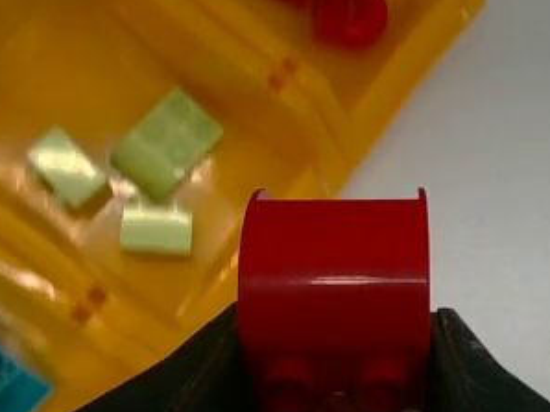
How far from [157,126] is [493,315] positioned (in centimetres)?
20.8

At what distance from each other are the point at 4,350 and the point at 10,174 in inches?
3.40

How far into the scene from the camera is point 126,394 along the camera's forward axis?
0.321 feet

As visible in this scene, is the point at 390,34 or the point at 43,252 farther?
the point at 390,34

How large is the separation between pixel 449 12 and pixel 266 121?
11.0cm

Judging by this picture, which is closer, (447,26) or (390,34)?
(447,26)

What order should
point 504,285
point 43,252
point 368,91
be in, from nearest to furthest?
point 43,252, point 368,91, point 504,285

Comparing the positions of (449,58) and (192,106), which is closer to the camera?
(192,106)

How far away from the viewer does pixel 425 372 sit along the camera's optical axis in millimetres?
120

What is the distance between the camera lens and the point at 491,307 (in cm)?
39.5

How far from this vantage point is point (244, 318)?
0.119 meters

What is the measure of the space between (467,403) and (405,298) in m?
0.028

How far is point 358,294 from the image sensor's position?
0.377ft

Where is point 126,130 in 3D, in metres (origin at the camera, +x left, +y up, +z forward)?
(0.072, 0.037, 0.366)

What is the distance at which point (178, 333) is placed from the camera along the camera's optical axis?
307 millimetres

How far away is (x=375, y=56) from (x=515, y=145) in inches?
3.85

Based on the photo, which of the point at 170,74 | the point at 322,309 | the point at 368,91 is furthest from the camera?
the point at 170,74

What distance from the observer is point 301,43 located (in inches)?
15.23

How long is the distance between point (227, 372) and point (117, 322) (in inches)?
7.15

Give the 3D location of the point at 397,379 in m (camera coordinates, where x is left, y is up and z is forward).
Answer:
(-0.020, -0.028, 0.115)

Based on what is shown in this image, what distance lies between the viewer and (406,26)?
1.266 ft

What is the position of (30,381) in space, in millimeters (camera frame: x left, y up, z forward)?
(104, -75, 319)

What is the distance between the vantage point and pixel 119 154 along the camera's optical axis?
0.350 meters
